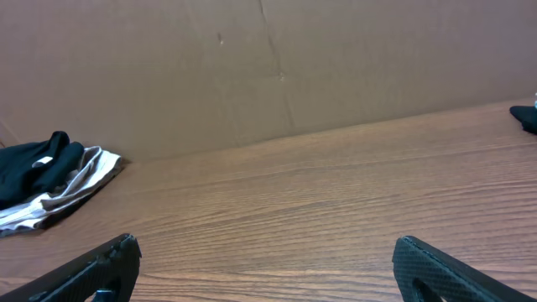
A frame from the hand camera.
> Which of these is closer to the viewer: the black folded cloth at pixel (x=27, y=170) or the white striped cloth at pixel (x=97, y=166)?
the black folded cloth
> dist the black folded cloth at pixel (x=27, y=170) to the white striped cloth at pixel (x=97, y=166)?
5.4 inches
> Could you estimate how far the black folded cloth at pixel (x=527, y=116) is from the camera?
17.2 inches
